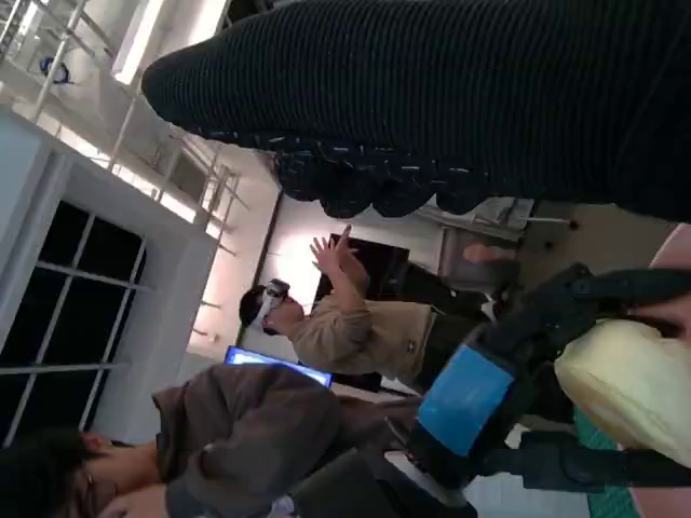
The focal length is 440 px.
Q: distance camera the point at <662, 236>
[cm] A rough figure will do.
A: 184
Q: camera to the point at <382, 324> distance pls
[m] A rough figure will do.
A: 1.64
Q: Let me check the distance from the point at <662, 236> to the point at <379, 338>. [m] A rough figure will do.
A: 1.31
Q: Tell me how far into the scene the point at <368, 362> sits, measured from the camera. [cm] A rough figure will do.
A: 162
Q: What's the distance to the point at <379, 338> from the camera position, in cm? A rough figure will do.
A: 161
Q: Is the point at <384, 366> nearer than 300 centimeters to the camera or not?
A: yes
